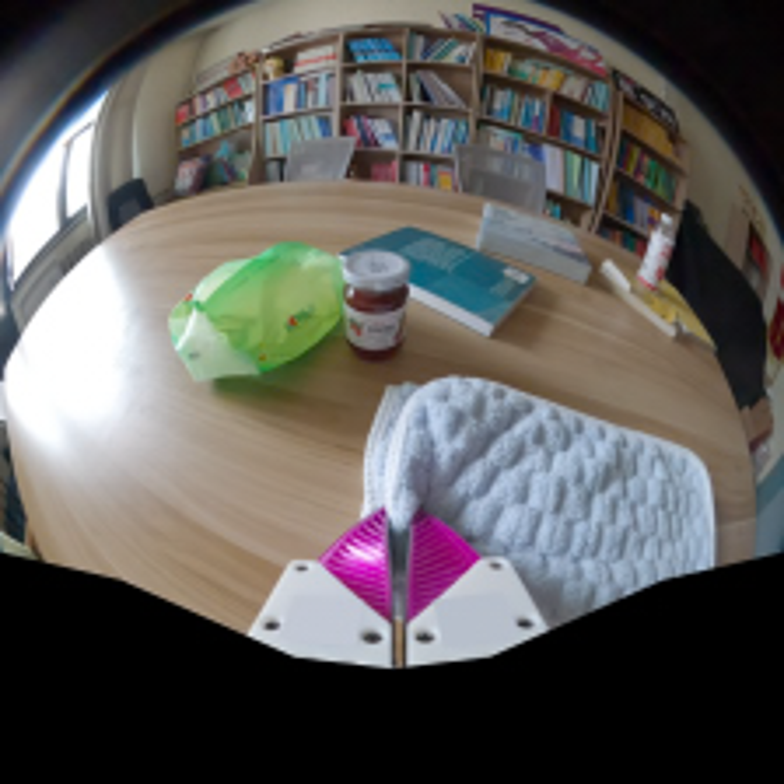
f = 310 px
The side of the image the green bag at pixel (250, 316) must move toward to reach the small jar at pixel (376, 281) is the right.
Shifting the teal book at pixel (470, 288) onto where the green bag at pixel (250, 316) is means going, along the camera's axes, 22.6 cm left, 5.9 cm down and 10.4 cm back.
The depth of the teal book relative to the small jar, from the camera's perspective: farther.
